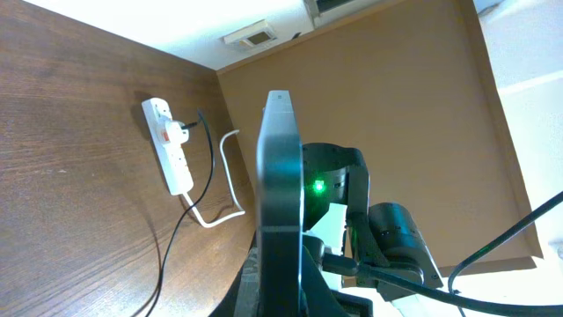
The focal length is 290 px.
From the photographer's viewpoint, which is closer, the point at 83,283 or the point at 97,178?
the point at 83,283

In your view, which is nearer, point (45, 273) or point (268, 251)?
point (268, 251)

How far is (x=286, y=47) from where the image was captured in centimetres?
94.0

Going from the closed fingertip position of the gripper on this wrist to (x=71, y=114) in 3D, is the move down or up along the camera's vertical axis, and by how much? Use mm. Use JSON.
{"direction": "up", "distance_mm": 102}

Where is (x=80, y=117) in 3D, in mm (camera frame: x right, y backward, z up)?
(-316, -443, 64)

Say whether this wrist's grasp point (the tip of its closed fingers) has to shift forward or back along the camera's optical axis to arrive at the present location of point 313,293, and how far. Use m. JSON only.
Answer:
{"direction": "back", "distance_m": 0.033}

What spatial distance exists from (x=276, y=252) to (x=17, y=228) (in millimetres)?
406

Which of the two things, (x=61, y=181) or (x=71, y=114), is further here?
(x=71, y=114)

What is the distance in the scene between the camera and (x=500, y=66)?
0.958 m

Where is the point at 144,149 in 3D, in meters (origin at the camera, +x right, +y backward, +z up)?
(-0.270, -0.558, 0.019)

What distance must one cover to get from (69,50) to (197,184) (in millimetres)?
364

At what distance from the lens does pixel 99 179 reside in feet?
1.458

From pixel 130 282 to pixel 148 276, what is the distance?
0.125 ft

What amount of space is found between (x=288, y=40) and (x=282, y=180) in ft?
3.040

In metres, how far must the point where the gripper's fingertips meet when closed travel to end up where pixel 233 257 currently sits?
0.721

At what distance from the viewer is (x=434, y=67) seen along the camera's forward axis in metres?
0.837

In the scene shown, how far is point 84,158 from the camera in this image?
16.86 inches

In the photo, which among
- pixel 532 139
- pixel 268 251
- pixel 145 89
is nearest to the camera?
pixel 268 251

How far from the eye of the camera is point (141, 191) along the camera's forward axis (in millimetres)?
520

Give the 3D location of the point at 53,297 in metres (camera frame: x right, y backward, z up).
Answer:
(-0.276, -0.341, -0.167)

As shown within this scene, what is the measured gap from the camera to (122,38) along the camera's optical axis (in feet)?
1.919

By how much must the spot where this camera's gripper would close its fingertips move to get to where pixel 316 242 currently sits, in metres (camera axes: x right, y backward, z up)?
(0.020, -0.063, -0.013)

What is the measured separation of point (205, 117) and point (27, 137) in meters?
0.487

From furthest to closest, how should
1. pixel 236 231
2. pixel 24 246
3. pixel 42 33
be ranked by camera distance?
pixel 236 231 > pixel 42 33 > pixel 24 246

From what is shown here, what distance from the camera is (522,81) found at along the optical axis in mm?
945

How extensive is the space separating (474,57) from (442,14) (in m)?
0.154

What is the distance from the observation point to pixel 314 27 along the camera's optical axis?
878mm
